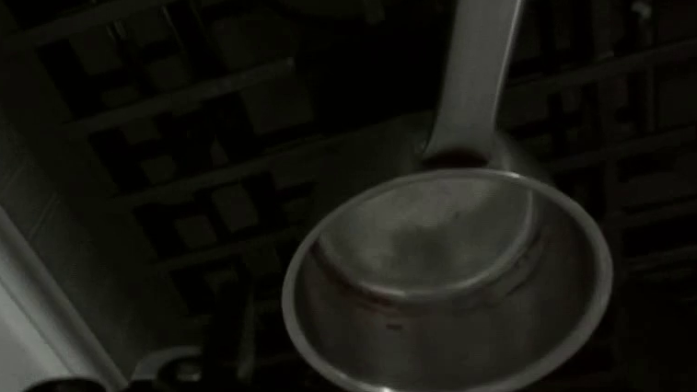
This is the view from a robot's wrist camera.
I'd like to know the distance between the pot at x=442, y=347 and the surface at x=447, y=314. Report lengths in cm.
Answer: 2.0 centimetres
